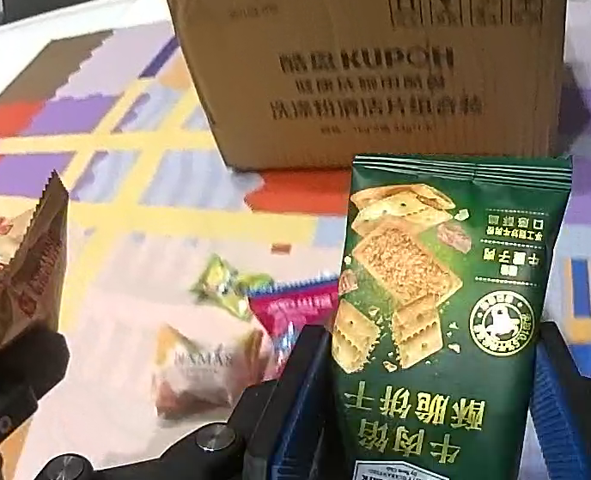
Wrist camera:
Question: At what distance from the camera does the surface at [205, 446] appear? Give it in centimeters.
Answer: Depth: 7.7 cm.

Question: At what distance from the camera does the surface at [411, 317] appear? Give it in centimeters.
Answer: Depth: 10.6 cm.

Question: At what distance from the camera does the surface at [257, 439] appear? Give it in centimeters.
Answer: Depth: 8.0 cm.

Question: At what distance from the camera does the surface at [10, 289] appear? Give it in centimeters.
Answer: Depth: 13.2 cm.

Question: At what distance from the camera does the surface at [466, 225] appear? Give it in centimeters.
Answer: Depth: 10.6 cm.

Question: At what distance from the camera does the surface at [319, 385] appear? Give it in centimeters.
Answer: Depth: 10.2 cm.

